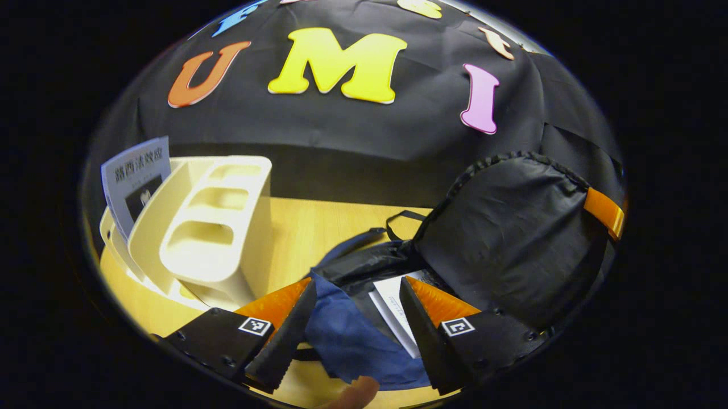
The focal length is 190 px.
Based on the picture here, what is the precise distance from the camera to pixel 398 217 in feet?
1.930

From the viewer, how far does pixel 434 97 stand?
426 mm

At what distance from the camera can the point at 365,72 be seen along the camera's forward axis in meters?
0.368

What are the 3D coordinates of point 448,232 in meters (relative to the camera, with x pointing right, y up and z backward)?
(0.118, -0.041, -0.227)

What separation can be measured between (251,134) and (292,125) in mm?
124

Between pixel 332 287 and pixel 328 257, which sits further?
pixel 328 257

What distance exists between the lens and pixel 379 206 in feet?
2.045

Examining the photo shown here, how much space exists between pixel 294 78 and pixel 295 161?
281 mm

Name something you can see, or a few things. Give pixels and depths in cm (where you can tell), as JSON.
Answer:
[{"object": "white book", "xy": [393, 309], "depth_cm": 21.8}, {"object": "cream bookshelf", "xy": [210, 238]}]

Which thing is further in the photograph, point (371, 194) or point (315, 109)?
point (371, 194)

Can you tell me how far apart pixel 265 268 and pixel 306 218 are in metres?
0.232

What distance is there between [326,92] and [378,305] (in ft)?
1.853

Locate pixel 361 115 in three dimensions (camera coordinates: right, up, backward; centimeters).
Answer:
(-0.4, 28.6, -43.9)

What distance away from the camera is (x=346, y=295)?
0.818ft

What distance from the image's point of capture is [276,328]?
64 mm

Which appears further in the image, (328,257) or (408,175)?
(408,175)

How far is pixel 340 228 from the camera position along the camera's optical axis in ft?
1.580

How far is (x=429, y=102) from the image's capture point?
0.432 meters
